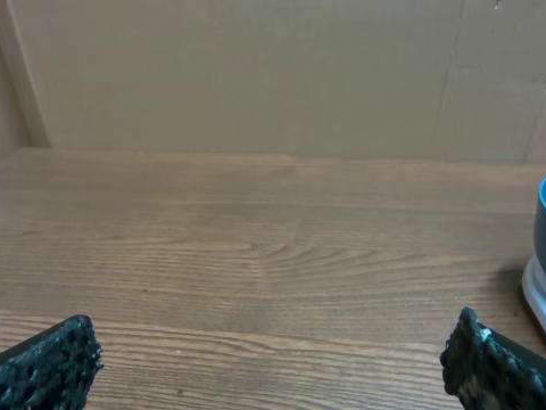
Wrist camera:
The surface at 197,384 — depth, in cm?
26.7 cm, roughly.

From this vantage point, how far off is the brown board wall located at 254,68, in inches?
Estimated at 22.4 in.

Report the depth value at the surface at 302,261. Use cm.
Roughly 38.3 cm from the viewpoint.

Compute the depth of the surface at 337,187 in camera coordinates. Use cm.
Maybe 52.1 cm.

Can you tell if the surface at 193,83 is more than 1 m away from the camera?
no

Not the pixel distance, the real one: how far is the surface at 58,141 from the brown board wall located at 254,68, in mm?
Looks like 389 mm.

